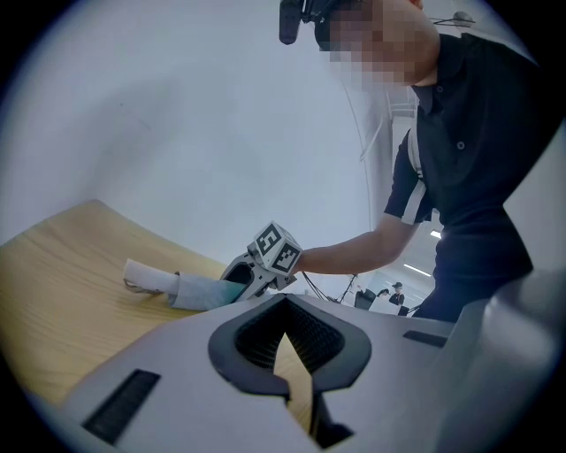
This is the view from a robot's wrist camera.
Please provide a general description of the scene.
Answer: A person in a dark short-sleeved shirt leans over a light wooden surface while using a gripper fitted with a block of black-and-white markers. A rolled, pale object lies on the surface near that gripper, and the dark jaws of another gripper appear in the foreground. A plain, pale wall fills much of the background.
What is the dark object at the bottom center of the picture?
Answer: It is the pair of jaws of a gripper.
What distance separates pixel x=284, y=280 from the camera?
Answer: 0.268 m.
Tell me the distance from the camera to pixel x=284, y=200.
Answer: 0.677 m.
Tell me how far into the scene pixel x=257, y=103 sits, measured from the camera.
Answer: 0.416 m.
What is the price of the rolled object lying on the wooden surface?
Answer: The price of the rolled object cannot be determined from the photo.
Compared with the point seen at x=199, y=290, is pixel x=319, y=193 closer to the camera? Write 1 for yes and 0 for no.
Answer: 0
